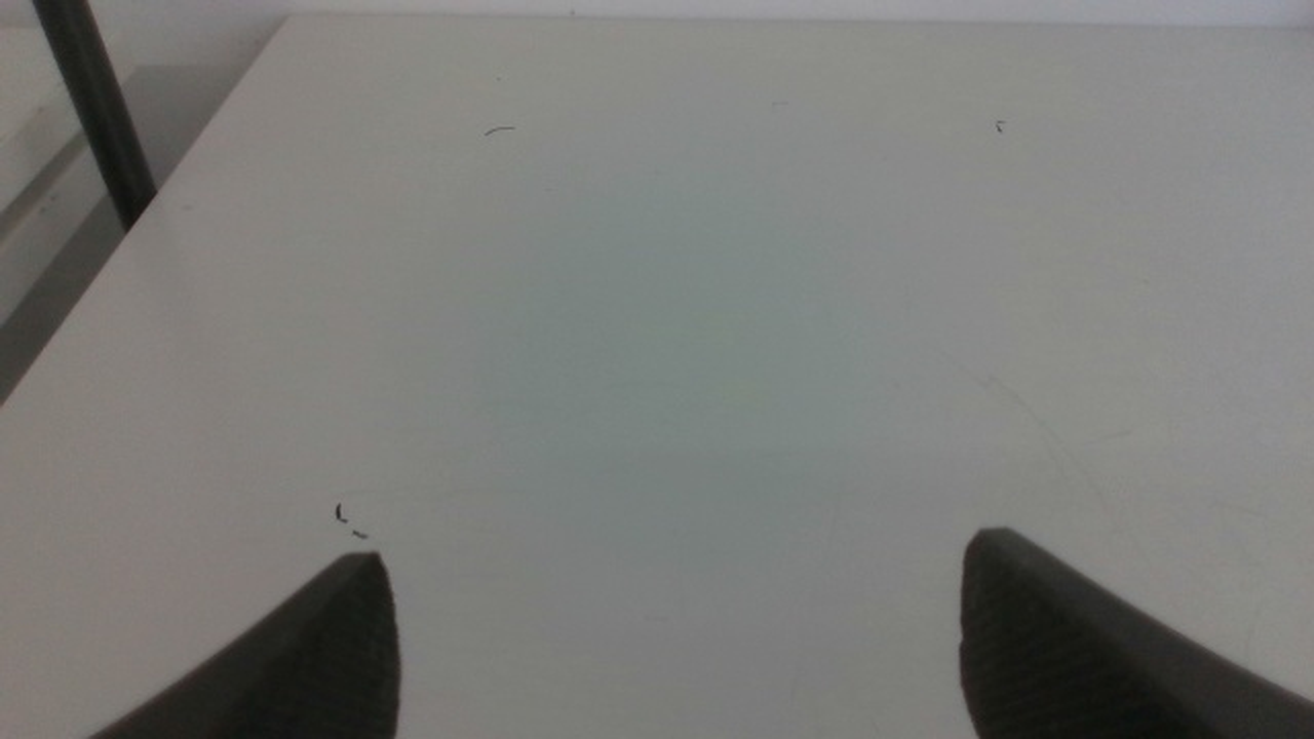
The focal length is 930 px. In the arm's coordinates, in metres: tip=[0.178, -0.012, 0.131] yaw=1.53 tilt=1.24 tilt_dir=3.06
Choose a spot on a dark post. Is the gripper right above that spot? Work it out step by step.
Dark post: pixel (93, 113)
Going straight down, the gripper lands: below the picture
Gap right in the picture ≈ -0.217 m
Gap up in the picture ≈ 0.278 m
Picture right, in the arm's axes = (cos(yaw), sin(yaw)) = (cos(1.53), sin(1.53)) = (0.041, 0.999)
Picture up, in the arm's axes = (-sin(yaw), cos(yaw)) = (-0.999, 0.041)
Move = gap right * picture right + gap up * picture up = -0.217 * (0.041, 0.999) + 0.278 * (-0.999, 0.041) = (-0.287, -0.205) m
New position = tip + move = (0.178, -0.012) + (-0.287, -0.205) = (-0.109, -0.217) m
Distance to move = sqrt((-0.287)^2 + (-0.205)^2) = 0.353 m
Lined up (within 0.02 m)? 0.353 >= 0.02, so no
